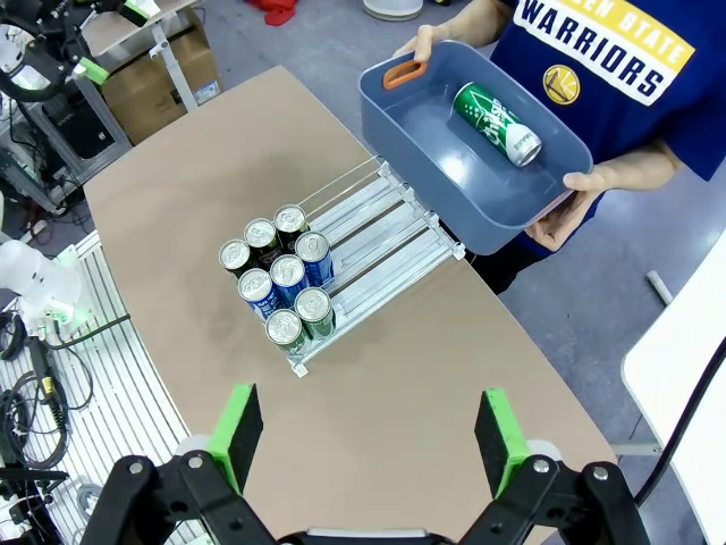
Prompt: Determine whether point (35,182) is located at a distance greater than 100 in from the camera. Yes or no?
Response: No.

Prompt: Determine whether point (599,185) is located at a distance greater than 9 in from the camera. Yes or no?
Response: Yes.

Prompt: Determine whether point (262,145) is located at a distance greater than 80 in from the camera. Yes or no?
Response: No.

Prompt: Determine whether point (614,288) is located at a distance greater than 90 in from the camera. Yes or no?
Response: No.

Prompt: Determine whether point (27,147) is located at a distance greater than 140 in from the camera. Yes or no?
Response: No.

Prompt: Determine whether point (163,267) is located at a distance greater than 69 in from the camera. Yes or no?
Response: No.

